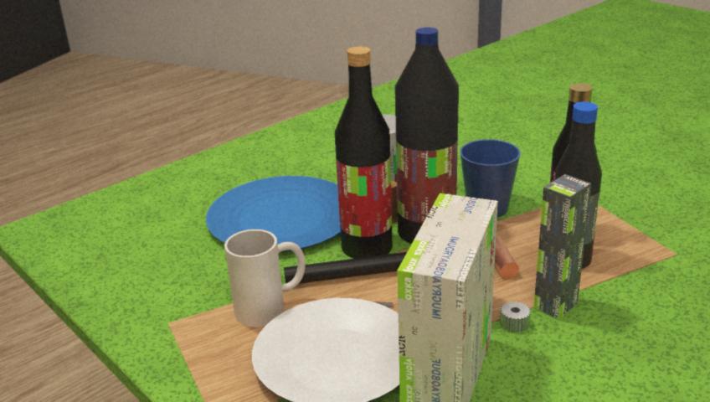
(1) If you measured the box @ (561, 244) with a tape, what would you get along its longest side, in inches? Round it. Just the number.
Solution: 7
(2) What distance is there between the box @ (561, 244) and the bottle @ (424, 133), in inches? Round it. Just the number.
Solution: 10
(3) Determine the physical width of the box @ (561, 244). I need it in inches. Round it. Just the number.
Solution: 2
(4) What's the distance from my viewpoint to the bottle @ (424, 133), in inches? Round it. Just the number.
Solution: 43
